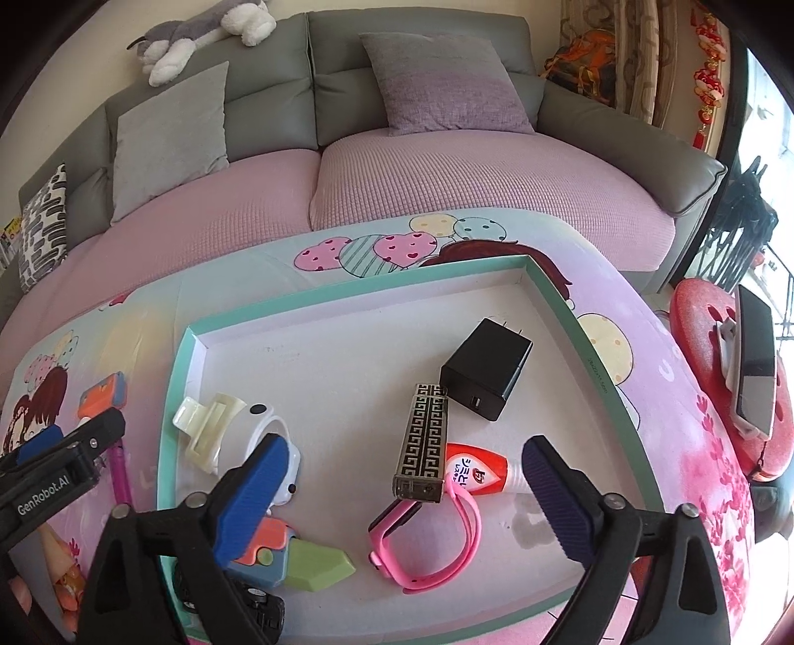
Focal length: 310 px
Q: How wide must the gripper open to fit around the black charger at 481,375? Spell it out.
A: four centimetres
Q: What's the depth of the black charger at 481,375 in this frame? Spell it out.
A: seventeen centimetres
